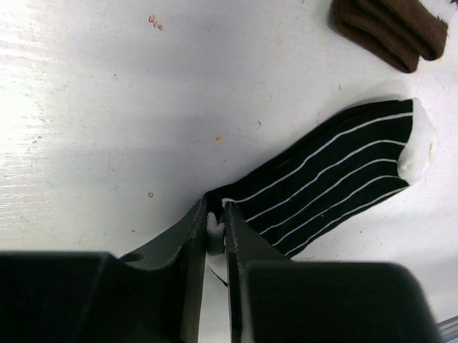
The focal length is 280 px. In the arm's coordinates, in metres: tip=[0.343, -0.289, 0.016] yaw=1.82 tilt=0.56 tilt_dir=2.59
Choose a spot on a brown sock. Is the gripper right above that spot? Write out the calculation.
Brown sock: at (353, 23)
Going straight down, the gripper lands at: (216, 205)
Error right in the image ≈ 0.062 m
Error up in the image ≈ 0.087 m
Image right, in the arm's axes = (cos(yaw), sin(yaw)) = (cos(1.82), sin(1.82)) = (-0.247, 0.969)
Image up, in the arm's axes = (-sin(yaw), cos(yaw)) = (-0.969, -0.247)
Move = error right · image right + error up · image up = 0.062 · (-0.247, 0.969) + 0.087 · (-0.969, -0.247) = (-0.100, 0.039) m
Goal = tip + move = (0.343, -0.289) + (-0.100, 0.039) = (0.243, -0.250) m
Distance to move = √((-0.100)² + 0.039²) = 0.107 m
Lined up (within 0.02 m)? 0.107 ≥ 0.02, so no
